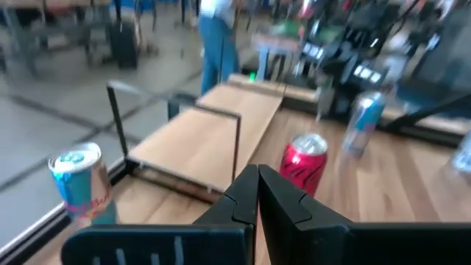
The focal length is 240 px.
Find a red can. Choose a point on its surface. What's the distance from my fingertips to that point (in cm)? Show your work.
Where the fingertips would meet: at (259, 176), depth ≈ 11.0 cm
Red can: at (305, 155), depth ≈ 33.3 cm
Forward = object depth - fingertip depth = 33.3 - 11.0 = 22.3 cm
Right of the fingertips ≈ 8.5 cm
Down from the fingertips ≈ 1.0 cm
Distance = √(forward² + right² + down²) = √(22.3² + 8.5² + 1.0²) = 23.9 cm
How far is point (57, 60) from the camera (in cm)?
327.0
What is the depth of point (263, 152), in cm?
53.4
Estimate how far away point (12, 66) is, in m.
2.965
